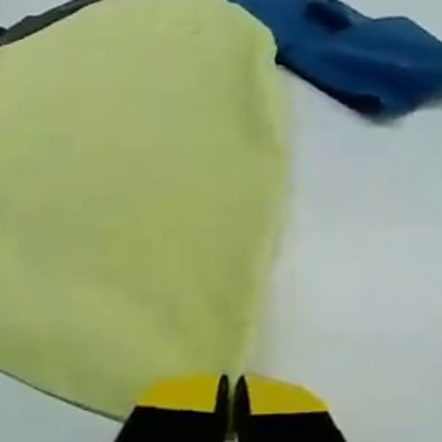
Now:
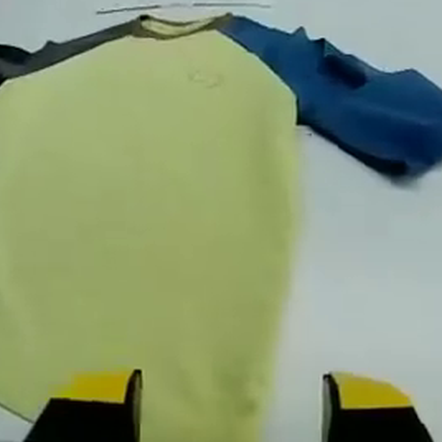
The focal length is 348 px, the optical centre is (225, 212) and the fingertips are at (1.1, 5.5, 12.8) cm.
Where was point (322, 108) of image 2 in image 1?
[307, 53]
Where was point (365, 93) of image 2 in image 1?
[350, 38]
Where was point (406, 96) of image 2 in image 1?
[394, 41]
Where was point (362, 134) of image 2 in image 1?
[349, 78]
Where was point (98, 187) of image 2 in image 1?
[75, 147]
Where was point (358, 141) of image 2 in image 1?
[345, 84]
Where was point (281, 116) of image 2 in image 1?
[264, 62]
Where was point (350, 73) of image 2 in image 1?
[334, 18]
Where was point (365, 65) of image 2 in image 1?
[350, 10]
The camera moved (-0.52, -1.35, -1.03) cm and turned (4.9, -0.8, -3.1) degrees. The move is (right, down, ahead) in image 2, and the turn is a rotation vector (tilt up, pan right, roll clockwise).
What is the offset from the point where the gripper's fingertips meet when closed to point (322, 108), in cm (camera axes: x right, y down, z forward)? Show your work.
In image 1: (307, 53)
Lens distortion: too large to triangulate
Estimated depth: about 24.9 cm
Right of the camera: about 7.4 cm
Down from the camera: about -7.9 cm
Offset = (right, down, depth) - fingertips = (7.4, -7.9, 24.9) - (1.1, 5.5, 12.8) = (6.3, -13.4, 12.1) cm
Between the fingers? no
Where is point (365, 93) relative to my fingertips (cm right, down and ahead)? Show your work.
In image 1: (350, 38)
Lens distortion: too large to triangulate
Estimated depth: about 25.3 cm
Right of the camera: about 11.3 cm
Down from the camera: about -9.6 cm
Offset = (right, down, depth) - fingertips = (11.3, -9.6, 25.3) - (1.1, 5.5, 12.8) = (10.2, -15.1, 12.5) cm
Between the fingers? no
